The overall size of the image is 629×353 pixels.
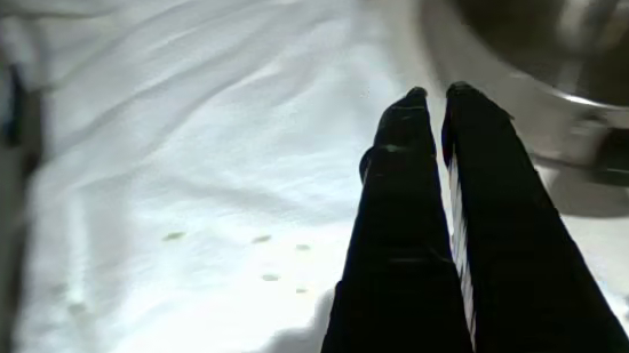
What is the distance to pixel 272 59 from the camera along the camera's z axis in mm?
556

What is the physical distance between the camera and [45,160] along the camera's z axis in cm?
53.8

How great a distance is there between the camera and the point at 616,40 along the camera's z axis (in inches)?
20.26

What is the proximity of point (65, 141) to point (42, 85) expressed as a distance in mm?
50

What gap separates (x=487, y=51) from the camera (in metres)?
0.420

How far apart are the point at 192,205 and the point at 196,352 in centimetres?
10.1

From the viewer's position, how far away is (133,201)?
52.3 centimetres

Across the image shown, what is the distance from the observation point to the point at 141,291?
0.500 m

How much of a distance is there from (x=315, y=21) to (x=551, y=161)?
0.207 metres

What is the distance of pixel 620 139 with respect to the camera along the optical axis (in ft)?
1.422

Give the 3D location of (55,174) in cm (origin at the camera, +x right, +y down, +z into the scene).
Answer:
(-17.9, -0.3, 53.4)

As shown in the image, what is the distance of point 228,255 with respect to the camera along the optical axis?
0.505 metres

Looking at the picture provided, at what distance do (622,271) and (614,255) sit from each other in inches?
0.47

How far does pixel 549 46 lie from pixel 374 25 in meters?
0.132

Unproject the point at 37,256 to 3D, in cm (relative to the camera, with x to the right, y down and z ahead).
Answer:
(-18.2, 5.2, 51.1)

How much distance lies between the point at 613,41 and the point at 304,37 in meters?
0.230

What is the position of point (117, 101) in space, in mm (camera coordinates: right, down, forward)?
(-143, -57, 556)

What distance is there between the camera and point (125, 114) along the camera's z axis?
0.550 meters
